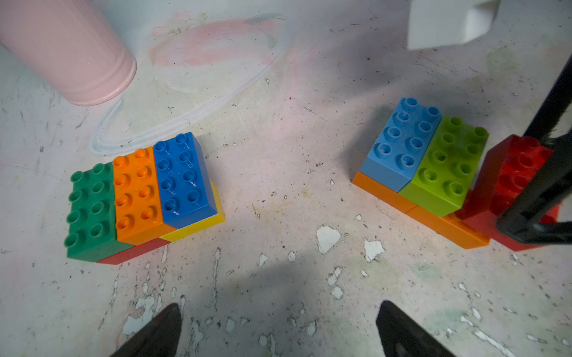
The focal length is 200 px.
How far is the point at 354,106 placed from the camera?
8.02 inches

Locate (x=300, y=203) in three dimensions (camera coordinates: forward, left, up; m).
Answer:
(0.172, -0.018, -0.011)

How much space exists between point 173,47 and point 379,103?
0.260 metres

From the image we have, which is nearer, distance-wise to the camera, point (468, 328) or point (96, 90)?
point (468, 328)

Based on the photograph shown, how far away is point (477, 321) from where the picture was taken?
134 millimetres

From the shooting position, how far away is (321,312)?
0.468ft

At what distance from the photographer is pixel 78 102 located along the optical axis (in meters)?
0.229

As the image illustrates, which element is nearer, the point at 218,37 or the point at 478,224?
the point at 478,224

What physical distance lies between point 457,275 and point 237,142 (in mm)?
206

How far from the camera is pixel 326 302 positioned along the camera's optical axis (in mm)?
145

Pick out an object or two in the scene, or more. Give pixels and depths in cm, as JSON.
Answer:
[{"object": "red brick", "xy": [514, 167], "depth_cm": 12.2}, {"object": "pink pen cup", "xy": [68, 53], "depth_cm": 19.2}]

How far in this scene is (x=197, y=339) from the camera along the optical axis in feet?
0.467

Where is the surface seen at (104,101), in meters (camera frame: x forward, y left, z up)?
(0.233, 0.204, 0.097)

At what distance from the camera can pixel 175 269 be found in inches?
6.33

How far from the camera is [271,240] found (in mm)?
163

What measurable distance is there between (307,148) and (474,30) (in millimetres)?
132

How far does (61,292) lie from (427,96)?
36.8 cm
